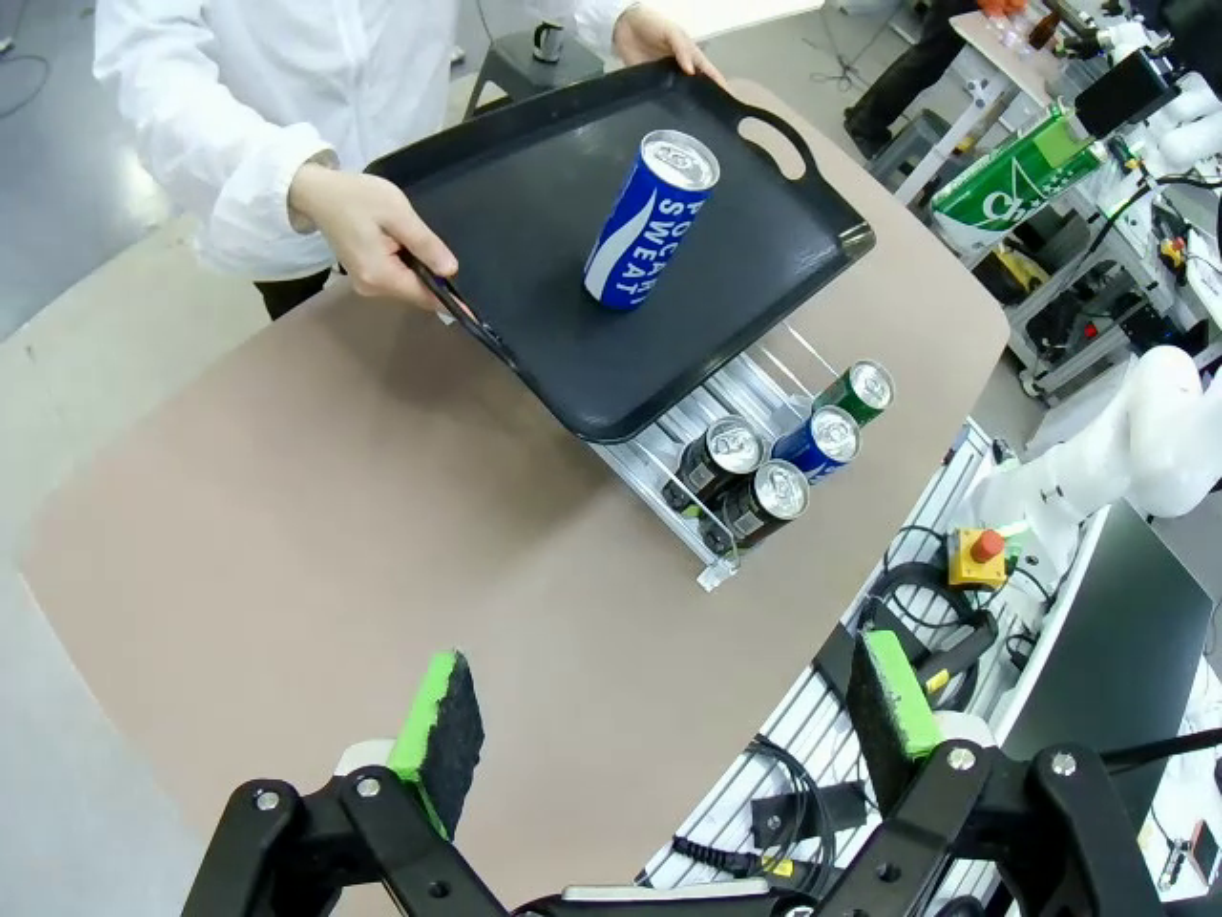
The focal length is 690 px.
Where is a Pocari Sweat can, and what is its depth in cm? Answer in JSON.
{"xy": [676, 170], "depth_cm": 41.8}
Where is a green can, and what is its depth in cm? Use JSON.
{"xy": [863, 392], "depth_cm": 59.2}
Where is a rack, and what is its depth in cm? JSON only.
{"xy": [774, 400], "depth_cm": 72.7}
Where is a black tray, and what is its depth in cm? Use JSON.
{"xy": [520, 182], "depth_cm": 55.7}
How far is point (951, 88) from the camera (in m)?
2.932
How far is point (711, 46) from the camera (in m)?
2.480
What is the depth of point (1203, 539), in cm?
232.4
